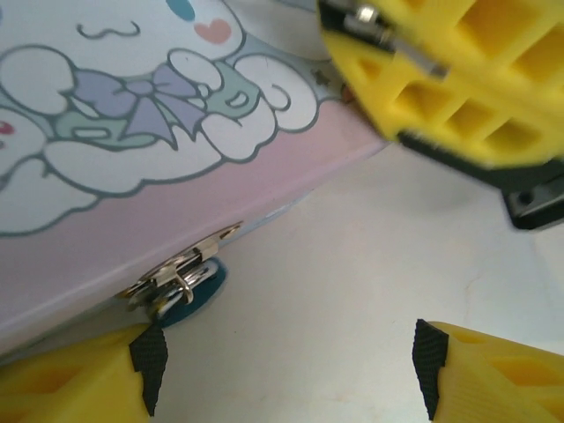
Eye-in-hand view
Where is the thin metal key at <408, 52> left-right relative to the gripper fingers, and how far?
0.023 meters to the right.
